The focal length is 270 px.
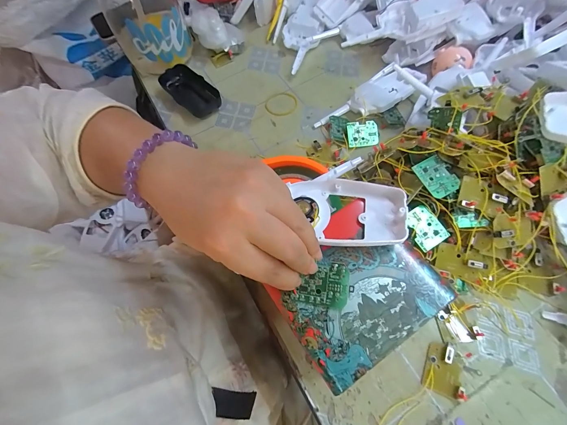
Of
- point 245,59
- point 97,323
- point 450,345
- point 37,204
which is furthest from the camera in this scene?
point 245,59

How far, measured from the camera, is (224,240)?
0.147 metres

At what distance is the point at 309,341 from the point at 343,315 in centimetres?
3.1

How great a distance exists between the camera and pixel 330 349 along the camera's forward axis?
190mm

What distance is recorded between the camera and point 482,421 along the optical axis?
0.240 m

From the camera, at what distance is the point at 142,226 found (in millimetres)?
587

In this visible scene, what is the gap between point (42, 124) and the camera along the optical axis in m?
0.231

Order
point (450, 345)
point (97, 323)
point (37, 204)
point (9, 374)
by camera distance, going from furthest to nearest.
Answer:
point (450, 345)
point (37, 204)
point (97, 323)
point (9, 374)

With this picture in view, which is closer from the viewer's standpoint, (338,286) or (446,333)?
(338,286)

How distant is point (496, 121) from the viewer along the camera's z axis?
301 millimetres

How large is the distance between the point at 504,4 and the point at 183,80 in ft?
1.552

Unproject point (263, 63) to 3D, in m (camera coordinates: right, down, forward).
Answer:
(-0.034, -0.254, 0.453)

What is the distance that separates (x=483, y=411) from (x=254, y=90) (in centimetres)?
47.5

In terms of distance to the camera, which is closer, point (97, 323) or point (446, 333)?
point (97, 323)

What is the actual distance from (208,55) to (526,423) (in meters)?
0.625

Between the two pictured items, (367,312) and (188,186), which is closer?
(188,186)

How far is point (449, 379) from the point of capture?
0.826ft

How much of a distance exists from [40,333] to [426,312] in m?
0.262

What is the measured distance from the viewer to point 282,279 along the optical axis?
6.88 inches

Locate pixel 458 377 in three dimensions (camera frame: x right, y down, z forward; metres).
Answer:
(0.165, 0.156, 0.252)

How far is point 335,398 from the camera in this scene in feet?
0.832

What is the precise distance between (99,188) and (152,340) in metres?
0.155

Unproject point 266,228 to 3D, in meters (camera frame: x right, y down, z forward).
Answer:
(-0.010, 0.009, 0.152)
